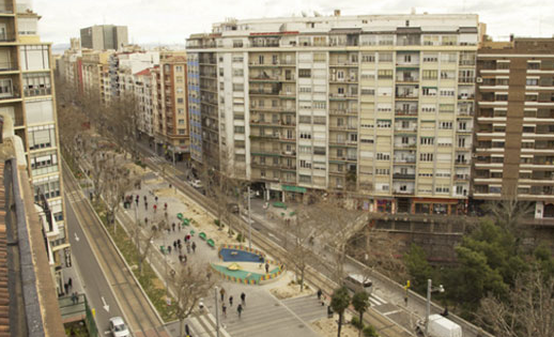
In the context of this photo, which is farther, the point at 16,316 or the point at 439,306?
the point at 439,306

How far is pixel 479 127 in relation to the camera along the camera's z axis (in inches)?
2340

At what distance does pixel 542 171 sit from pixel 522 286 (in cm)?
2839

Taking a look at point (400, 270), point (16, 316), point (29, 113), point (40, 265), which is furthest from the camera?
point (400, 270)

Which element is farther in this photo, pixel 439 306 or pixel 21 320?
pixel 439 306

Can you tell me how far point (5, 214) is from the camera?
32.3 feet

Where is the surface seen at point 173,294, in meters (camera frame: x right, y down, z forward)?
(-8.27, 10.11, 41.26)

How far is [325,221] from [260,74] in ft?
80.2

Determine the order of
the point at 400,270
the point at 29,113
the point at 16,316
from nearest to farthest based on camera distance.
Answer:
the point at 16,316
the point at 29,113
the point at 400,270

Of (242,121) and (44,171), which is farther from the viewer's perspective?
(242,121)

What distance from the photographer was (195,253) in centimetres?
5067

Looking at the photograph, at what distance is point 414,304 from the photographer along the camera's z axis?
4150 centimetres

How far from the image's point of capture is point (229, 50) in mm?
67582

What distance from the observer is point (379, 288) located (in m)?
44.1

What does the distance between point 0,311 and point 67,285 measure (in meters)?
37.9

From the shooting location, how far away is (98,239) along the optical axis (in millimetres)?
54627

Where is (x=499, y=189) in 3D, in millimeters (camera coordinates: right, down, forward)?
(27014, 2574, 60602)

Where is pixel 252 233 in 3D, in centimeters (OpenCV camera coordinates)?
(-266, 726, 5692)

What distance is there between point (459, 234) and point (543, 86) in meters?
19.9

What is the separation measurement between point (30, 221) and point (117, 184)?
4809 centimetres

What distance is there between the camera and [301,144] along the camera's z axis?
64931mm

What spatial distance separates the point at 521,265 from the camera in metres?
41.0

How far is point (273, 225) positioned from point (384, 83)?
69.6ft
